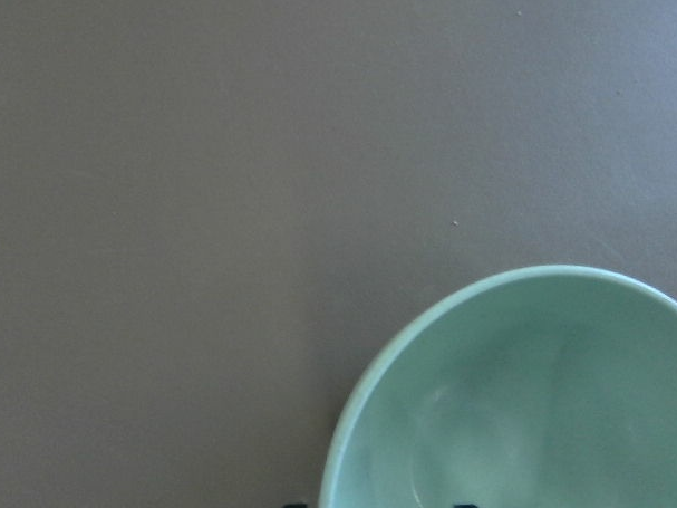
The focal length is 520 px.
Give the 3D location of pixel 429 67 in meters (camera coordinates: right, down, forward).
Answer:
(0.036, -0.073, 0.204)

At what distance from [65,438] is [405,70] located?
0.177 metres

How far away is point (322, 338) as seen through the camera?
0.608 feet

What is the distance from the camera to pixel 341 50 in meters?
0.198

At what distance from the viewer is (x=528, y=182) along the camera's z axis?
0.674ft

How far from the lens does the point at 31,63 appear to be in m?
0.179

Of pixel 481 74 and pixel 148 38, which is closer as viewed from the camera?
pixel 148 38

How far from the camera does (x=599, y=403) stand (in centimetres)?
18.7

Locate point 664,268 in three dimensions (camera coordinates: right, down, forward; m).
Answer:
(0.134, 0.006, 0.211)

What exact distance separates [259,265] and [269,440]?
0.198ft

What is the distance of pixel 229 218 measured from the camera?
0.605 ft

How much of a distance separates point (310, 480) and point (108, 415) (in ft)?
0.232

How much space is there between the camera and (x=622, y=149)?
0.214 meters

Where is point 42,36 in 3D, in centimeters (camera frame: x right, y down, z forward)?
(-10.3, -7.6, 18.0)

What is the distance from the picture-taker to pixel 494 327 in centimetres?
18.5

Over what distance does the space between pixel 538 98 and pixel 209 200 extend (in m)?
0.137

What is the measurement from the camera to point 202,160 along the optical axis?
0.185 meters

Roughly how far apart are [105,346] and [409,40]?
0.521 feet

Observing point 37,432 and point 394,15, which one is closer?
point 37,432

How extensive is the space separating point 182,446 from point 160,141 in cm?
10.5

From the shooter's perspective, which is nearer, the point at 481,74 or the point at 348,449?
the point at 348,449
